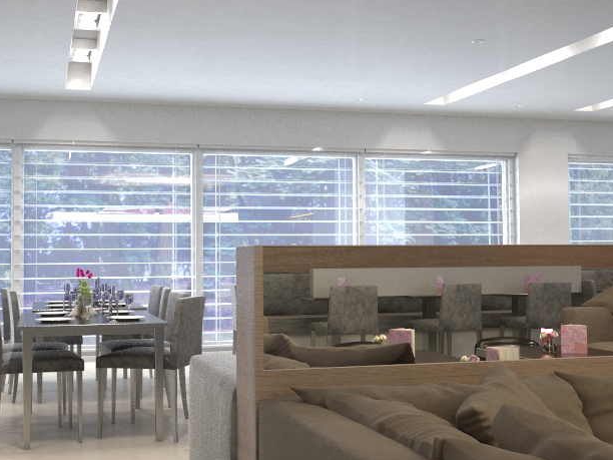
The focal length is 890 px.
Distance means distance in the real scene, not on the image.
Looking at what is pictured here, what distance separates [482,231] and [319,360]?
7.77m

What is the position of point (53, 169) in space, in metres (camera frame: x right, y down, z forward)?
(-2.46, -0.58, 8.54)

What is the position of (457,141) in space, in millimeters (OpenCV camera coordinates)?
(1629, -954, 9622)

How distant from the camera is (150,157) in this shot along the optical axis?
8818 mm

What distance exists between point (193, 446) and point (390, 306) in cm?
106

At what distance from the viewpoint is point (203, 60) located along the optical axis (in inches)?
268

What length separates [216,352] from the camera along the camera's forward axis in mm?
8778

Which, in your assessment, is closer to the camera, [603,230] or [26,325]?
[26,325]

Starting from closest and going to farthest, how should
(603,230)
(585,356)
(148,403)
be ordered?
1. (585,356)
2. (148,403)
3. (603,230)

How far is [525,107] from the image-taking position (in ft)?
30.1

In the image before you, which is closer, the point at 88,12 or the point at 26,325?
the point at 26,325

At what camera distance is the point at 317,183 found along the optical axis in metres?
9.31

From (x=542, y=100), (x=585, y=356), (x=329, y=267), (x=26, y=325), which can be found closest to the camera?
(x=329, y=267)

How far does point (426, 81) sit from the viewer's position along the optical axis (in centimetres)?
773

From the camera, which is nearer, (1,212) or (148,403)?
(148,403)

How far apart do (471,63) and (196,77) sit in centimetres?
227

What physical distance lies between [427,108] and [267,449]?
736cm

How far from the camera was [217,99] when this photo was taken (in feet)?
27.8

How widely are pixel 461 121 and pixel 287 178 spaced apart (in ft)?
6.62

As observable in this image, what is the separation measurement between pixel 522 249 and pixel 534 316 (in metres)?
0.19

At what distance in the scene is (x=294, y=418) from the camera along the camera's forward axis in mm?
1974

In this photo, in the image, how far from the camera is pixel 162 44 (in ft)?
20.6

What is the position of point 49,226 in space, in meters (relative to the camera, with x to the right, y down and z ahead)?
(-2.49, -0.03, 8.51)
